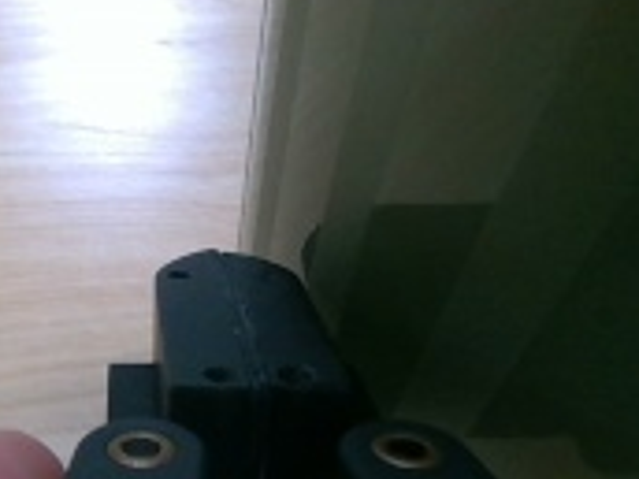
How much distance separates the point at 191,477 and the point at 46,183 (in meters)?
0.20

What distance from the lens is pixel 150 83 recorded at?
0.29 meters

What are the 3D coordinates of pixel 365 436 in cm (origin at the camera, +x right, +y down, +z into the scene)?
(0.4, 1.9, 7.8)

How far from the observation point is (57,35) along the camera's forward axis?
299 millimetres

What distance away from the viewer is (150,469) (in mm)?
67

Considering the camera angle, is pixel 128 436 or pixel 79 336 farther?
pixel 79 336

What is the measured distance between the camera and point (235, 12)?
33.3 centimetres

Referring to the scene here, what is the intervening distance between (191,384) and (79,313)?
0.14m

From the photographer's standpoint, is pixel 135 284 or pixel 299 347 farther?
pixel 135 284

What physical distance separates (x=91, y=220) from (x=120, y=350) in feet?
0.16

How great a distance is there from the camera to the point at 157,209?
0.25m

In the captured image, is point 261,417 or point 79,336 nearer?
point 261,417

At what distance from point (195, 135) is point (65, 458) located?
128 millimetres

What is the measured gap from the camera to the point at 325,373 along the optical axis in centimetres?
8.4

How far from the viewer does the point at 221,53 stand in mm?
311

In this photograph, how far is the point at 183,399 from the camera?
79 mm

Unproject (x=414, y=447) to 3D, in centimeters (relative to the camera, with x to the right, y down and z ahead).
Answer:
(0.8, 1.9, 7.7)
